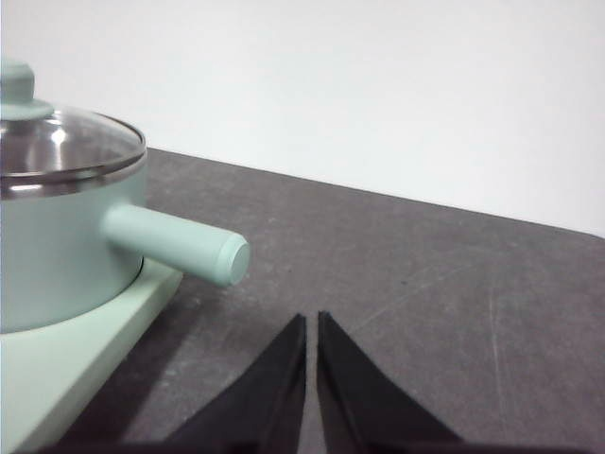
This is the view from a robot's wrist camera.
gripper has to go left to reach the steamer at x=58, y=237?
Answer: yes
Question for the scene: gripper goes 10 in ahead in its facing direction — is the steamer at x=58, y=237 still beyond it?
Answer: no
